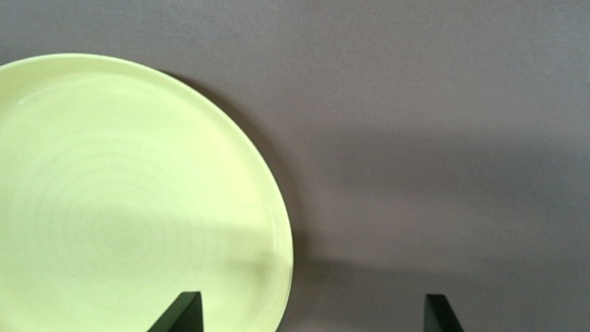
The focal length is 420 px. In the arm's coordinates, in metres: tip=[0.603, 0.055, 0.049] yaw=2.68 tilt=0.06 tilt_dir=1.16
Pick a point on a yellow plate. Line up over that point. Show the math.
Yellow plate: at (139, 200)
Spot straight below the gripper: (323, 254)
Error right in the picture ≈ -0.091 m
Error up in the picture ≈ 0.032 m
Picture right, in the arm's axes = (cos(yaw), sin(yaw)) = (cos(2.68), sin(2.68)) = (-0.895, 0.445)
Picture up, in the arm's axes = (-sin(yaw), cos(yaw)) = (-0.445, -0.895)
Move = error right · picture right + error up · picture up = -0.091 · (-0.895, 0.445) + 0.032 · (-0.445, -0.895) = (0.067, -0.069) m
Target = tip + move = (0.603, 0.055) + (0.067, -0.069) = (0.670, -0.014) m
Distance to move = √(0.067² + (-0.069)²) = 0.096 m
Lined up before the move (within 0.02 m)? 0.096 ≥ 0.02, so no
